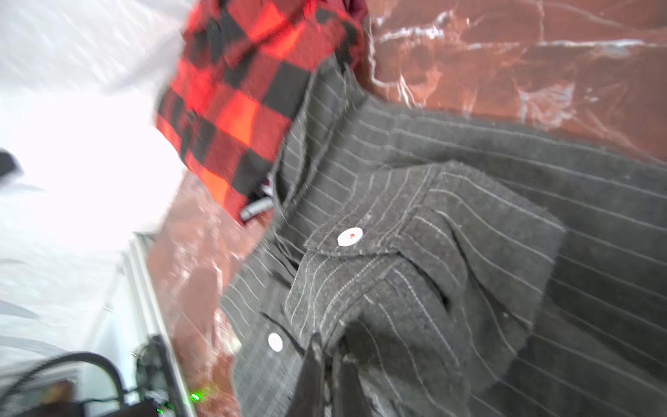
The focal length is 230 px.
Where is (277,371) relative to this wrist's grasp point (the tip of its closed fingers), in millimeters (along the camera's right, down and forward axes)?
(-36, 67, 89)

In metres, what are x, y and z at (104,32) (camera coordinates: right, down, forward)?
(-0.302, -0.229, 0.322)

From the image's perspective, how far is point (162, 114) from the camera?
318 mm

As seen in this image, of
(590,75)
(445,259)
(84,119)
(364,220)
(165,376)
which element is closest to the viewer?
(445,259)

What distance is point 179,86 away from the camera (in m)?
0.287

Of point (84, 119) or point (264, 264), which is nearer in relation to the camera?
point (264, 264)

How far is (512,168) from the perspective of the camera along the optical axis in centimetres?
12.3

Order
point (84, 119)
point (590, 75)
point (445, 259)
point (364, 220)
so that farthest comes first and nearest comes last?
point (84, 119) > point (590, 75) > point (364, 220) > point (445, 259)

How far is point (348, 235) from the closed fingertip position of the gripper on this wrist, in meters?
0.043

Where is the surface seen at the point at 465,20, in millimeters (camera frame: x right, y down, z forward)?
(103, -130, 171)

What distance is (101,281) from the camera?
46.6cm

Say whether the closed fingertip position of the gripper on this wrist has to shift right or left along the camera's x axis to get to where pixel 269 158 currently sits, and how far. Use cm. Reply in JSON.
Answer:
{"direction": "left", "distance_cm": 4.7}

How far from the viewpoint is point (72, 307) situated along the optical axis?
0.452m

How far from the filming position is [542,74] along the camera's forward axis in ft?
0.457

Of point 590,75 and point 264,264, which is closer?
point 590,75

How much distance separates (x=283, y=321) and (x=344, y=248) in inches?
4.70

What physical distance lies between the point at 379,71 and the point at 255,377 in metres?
0.263

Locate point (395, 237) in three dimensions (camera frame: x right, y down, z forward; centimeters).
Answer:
(2.7, 1.0, 8.9)

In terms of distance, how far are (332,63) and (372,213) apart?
122mm

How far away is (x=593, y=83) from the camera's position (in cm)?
12.6

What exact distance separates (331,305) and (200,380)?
274mm

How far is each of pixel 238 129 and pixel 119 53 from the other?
29.1cm

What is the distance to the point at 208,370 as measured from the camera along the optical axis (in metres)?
0.261

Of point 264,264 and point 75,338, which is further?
point 75,338

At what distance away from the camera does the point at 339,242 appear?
0.103m

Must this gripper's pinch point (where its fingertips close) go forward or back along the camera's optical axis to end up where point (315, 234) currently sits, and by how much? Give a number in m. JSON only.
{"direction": "forward", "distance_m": 0.026}

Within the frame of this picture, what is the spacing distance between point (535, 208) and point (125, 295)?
576 millimetres
